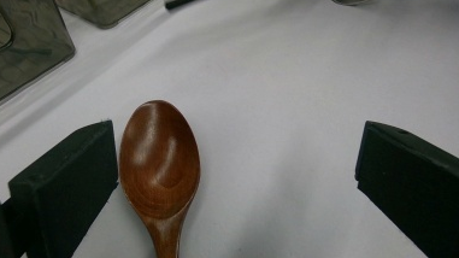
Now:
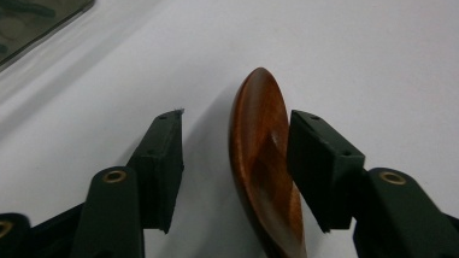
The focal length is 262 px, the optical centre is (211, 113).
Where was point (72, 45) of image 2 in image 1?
[55, 85]
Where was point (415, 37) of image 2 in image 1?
[316, 66]
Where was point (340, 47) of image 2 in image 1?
[256, 76]
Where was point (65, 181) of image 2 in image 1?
hidden
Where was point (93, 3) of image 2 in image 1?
[73, 55]
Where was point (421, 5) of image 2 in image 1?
[324, 43]
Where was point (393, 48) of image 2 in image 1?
[298, 75]
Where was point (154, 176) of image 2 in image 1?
on the gripper
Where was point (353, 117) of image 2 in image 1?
[260, 125]
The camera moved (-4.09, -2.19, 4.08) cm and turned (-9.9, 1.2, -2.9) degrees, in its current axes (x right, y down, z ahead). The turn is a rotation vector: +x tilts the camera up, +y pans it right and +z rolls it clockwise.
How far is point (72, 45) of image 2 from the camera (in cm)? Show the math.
In image 1: (55, 85)
Lens distortion: small
Without the rotation = (55, 85) rotated by (9.9, -1.2, 2.9) degrees = (44, 29)
Shift in x = 44 - 72 = -28 px
Pixels from centre = 44 - 211 = -167 px
Depth = (focal length × move right - pixels from centre × move ahead) / shift = (262 × (-4.09) - (-167) × 4.08) / (-28) = (-1071.58 - (-681.36)) / (-28) = -390.22 / (-28) = 13.9 cm
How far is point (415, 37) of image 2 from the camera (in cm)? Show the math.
In image 1: (316, 66)
Lens distortion: small
Without the rotation = (316, 66) rotated by (9.9, -1.2, 2.9) degrees = (318, 23)
Shift in x = 318 - 415 = -97 px
Pixels from centre = 318 - 211 = 107 px
Depth = (focal length × move right - pixels from centre × move ahead) / shift = (262 × (-4.09) - 107 × 4.08) / (-97) = (-1071.58 - 436.56) / (-97) = -1508.14 / (-97) = 15.5 cm
